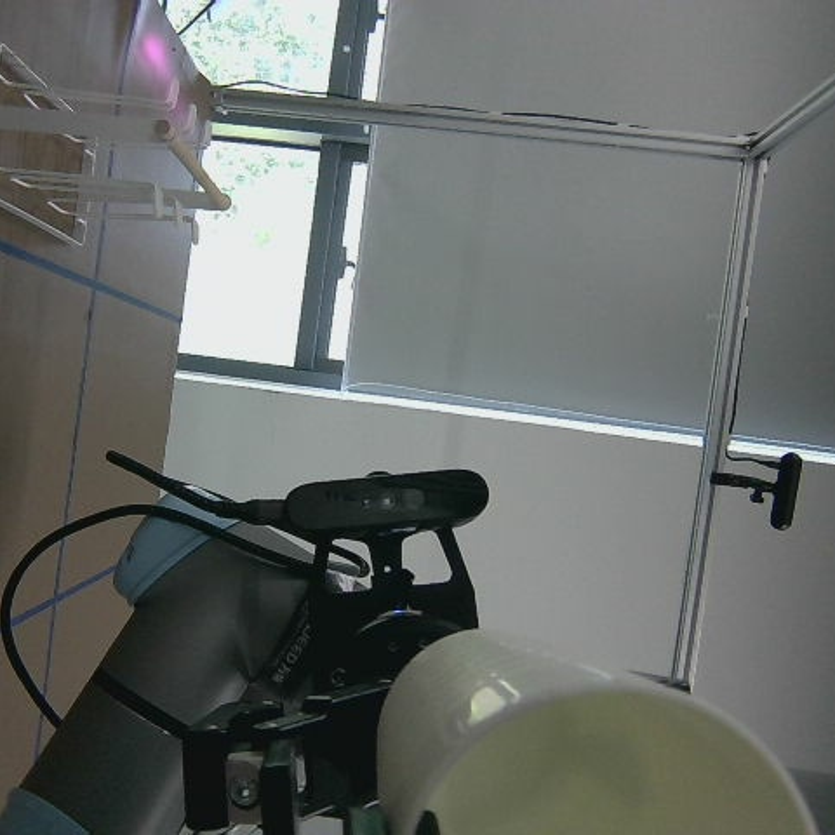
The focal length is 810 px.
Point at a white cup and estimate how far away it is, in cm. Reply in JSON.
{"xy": [531, 743], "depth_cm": 23.3}
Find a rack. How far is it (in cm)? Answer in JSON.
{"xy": [44, 187], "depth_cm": 79.7}
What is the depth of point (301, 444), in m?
2.50
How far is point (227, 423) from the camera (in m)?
2.52
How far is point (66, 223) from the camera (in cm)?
90.0
